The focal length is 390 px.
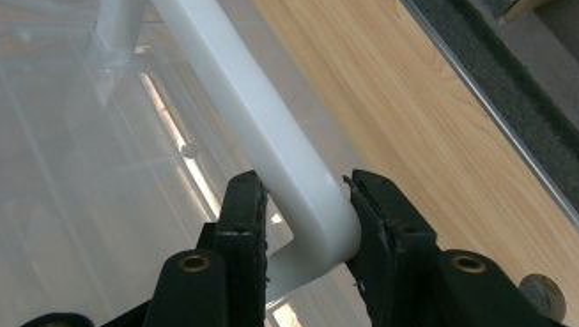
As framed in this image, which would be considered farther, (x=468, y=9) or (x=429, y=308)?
(x=468, y=9)

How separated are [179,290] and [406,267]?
4.3 cm

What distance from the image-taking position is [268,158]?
9.7 cm

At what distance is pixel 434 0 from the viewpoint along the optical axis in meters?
1.334

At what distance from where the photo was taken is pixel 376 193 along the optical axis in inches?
3.67

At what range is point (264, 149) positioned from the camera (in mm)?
97

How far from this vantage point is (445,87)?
44.4cm

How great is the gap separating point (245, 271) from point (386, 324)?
0.101ft

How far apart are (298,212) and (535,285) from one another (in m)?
0.383

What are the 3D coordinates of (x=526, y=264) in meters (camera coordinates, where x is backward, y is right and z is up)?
(-0.381, 0.232, -0.099)

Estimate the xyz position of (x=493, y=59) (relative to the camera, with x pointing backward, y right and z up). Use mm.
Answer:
(-1281, 659, 338)

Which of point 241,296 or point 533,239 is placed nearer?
point 241,296

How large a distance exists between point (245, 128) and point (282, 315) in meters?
0.258

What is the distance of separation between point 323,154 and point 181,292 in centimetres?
32.9

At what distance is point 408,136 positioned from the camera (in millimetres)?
411

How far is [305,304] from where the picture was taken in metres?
0.328

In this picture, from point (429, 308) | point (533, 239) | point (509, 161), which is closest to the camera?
point (429, 308)

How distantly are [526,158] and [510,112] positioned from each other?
0.155 metres

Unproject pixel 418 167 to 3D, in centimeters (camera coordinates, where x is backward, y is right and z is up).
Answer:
(-39.9, 13.2, -0.4)

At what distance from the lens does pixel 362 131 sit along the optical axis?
0.403 metres

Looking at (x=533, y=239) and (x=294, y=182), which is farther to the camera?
(x=533, y=239)

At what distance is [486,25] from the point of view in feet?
4.366

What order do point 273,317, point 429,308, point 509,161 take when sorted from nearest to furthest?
point 429,308 < point 273,317 < point 509,161
